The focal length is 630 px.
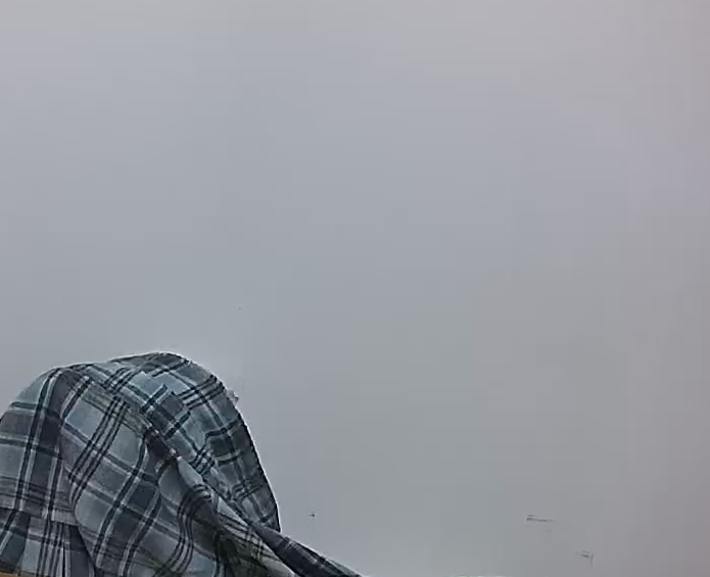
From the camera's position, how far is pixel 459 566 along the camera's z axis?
2.070ft

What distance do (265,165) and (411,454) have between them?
0.34 metres

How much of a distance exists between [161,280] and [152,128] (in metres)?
0.18

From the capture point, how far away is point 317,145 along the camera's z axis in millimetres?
679

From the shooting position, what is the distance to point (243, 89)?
67.9cm

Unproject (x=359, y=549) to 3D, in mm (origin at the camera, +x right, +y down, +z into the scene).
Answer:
(9, 271, 620)

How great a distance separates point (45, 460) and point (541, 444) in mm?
508

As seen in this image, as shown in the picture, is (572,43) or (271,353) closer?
(271,353)

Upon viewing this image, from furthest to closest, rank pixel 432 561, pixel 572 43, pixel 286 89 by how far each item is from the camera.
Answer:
1. pixel 572 43
2. pixel 286 89
3. pixel 432 561

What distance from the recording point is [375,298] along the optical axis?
26.03 inches

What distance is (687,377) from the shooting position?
2.301 feet

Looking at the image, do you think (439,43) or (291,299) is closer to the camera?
(291,299)

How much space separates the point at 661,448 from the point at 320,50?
606 mm

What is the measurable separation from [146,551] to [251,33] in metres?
0.57

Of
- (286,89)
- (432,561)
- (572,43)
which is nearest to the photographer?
(432,561)

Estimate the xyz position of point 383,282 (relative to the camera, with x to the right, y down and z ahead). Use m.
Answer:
(0.030, -0.007, 0.665)

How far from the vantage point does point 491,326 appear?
674mm

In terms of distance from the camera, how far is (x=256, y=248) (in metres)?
0.65

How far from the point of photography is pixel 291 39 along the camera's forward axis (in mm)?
695

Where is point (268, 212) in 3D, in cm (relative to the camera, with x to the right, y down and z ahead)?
(-8.9, -8.1, 66.0)

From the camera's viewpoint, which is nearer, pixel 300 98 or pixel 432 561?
pixel 432 561

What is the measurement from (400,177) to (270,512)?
0.38 m

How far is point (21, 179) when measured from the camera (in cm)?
63.3
